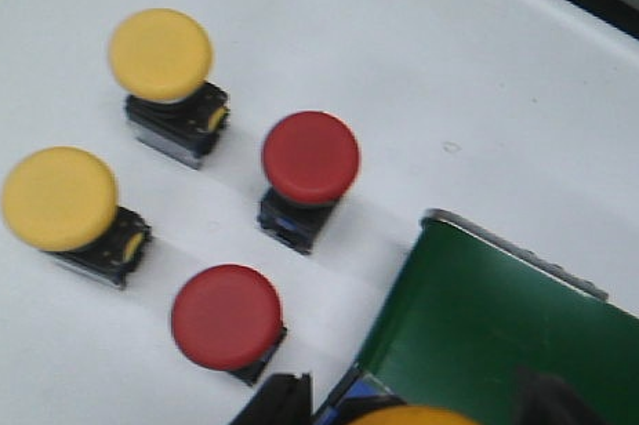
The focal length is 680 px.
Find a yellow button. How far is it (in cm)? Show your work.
Position in the image: (58, 195)
Edges: (58, 146), (58, 250)
Apparent size = 250 - 146 = 104 px
Physical size ~ 3.8 cm
Distance = focal length * physical size / apparent size = 680 * 3.8 / 104 = 24.8 cm
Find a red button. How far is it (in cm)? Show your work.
Position in the image: (311, 151)
Edges: (277, 124), (344, 191)
Apparent size = sqrt((344 - 277)**2 + (191 - 124)**2) = 95 px
Physical size ~ 3.7 cm
Distance = focal length * physical size / apparent size = 680 * 3.7 / 95 = 26.5 cm
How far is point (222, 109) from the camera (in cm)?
30.1
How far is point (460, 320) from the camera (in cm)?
26.1
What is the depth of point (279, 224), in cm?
30.2
